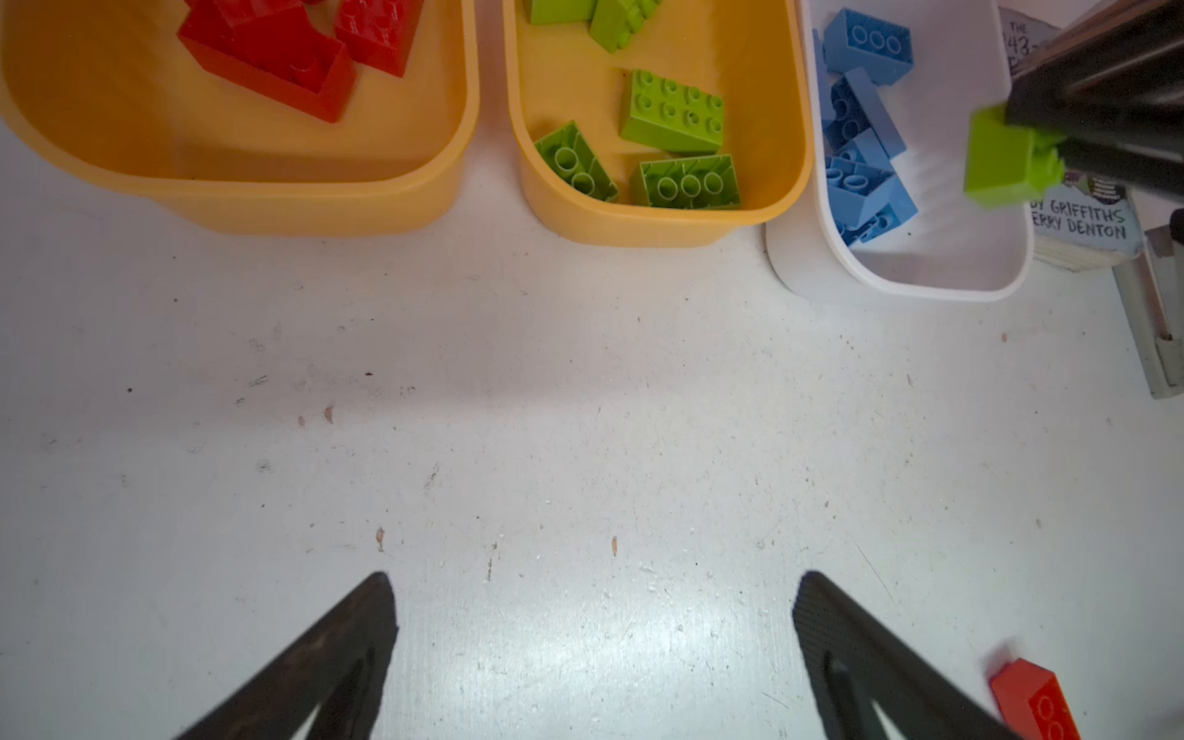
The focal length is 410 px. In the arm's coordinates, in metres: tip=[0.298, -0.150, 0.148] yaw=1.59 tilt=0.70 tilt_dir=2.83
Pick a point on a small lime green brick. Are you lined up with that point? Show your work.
Small lime green brick: at (1013, 160)
Where the gripper would land if it went straight down: (525, 512)
Gap right in the image ≈ 0.167 m
Gap up in the image ≈ 0.133 m
Image right, in the arm's axes = (cos(yaw), sin(yaw)) = (cos(1.59), sin(1.59)) = (-0.019, 1.000)
Image up, in the arm's axes = (-sin(yaw), cos(yaw)) = (-1.000, -0.019)
Move = gap right × image right + gap up × image up = 0.167 × (-0.019, 1.000) + 0.133 × (-1.000, -0.019) = (-0.136, 0.164) m
Target = tip + move = (0.298, -0.150) + (-0.136, 0.164) = (0.162, 0.014) m
Length of the move = √((-0.136)² + 0.164²) = 0.213 m
Lined up (within 0.02 m)? 0.213 ≥ 0.02, so no
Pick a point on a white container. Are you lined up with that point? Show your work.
White container: at (959, 253)
Where the gripper would land if it went straight down: (525, 512)
Gap right in the image ≈ 0.293 m
Gap up in the image ≈ 0.156 m
Image right, in the arm's axes = (cos(yaw), sin(yaw)) = (cos(1.59), sin(1.59)) = (-0.019, 1.000)
Image up, in the arm's axes = (-sin(yaw), cos(yaw)) = (-1.000, -0.019)
Move = gap right × image right + gap up × image up = 0.293 × (-0.019, 1.000) + 0.156 × (-1.000, -0.019) = (-0.162, 0.290) m
Target = tip + move = (0.298, -0.150) + (-0.162, 0.290) = (0.136, 0.140) m
Length of the move = √((-0.162)² + 0.290²) = 0.332 m
Lined up (within 0.02 m)? 0.332 ≥ 0.02, so no
